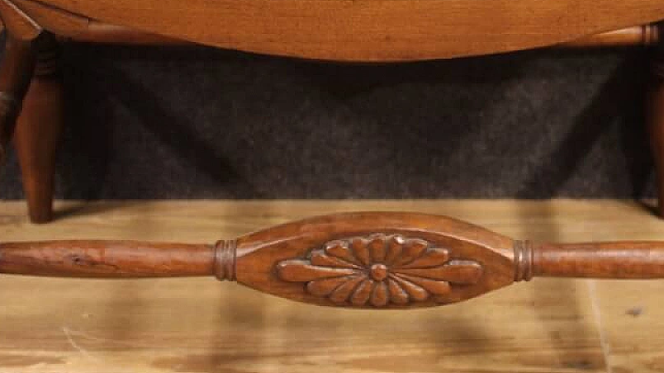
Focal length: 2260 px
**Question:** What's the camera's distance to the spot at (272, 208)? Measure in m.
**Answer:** In camera coordinates, the spot at (272, 208) has a depth of 1.68 metres.

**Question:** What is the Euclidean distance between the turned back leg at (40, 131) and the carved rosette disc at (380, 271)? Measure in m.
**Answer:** A straight line from the turned back leg at (40, 131) to the carved rosette disc at (380, 271) would be 0.41 metres long.

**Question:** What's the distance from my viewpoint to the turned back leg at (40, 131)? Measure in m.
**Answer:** The turned back leg at (40, 131) lies at roughly 1.60 metres from the camera.

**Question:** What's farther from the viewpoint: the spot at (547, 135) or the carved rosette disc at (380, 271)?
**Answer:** Ranking the spot at (547, 135) and the carved rosette disc at (380, 271) by depth, the farther comes out as the spot at (547, 135).

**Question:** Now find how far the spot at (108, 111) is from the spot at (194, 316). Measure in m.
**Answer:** The 3D distance between the spot at (194, 316) and the spot at (108, 111) comes to 0.21 metres.

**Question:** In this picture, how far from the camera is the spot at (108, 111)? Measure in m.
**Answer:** The z-distance from the camera to the spot at (108, 111) is 1.67 metres.

